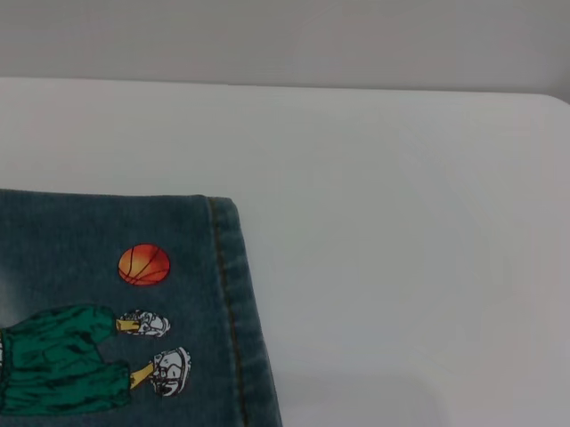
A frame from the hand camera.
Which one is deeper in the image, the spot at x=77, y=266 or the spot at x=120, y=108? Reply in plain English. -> The spot at x=120, y=108, by depth.
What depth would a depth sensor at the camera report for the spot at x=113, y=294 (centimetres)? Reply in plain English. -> Its depth is about 28.9 centimeters.
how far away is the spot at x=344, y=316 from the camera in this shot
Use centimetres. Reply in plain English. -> The spot at x=344, y=316 sits about 30.4 centimeters away.
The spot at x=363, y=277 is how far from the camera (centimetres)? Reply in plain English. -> Maybe 32.4 centimeters.
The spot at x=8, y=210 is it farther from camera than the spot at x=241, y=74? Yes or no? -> No
